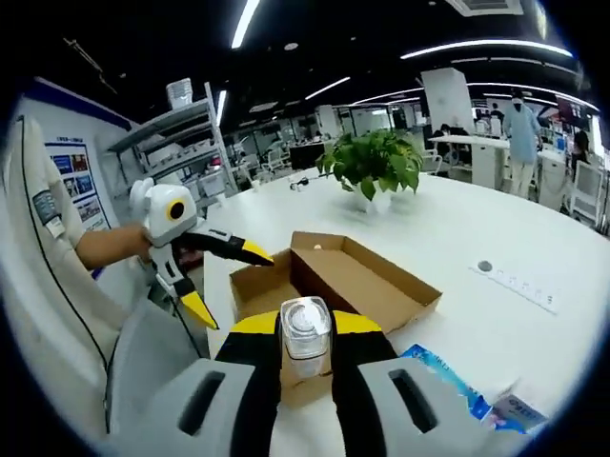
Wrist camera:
> Which has the larger depth value, point x=271, y=102 or point x=309, y=282?
Options: point x=309, y=282 | point x=271, y=102
point x=271, y=102
> what depth is point x=424, y=138 at
Options: 8.1 m | 4.4 m
4.4 m
> Tell me which of point x=180, y=117 and point x=141, y=151 sits nearer to the lens.
Options: point x=141, y=151 | point x=180, y=117
point x=180, y=117
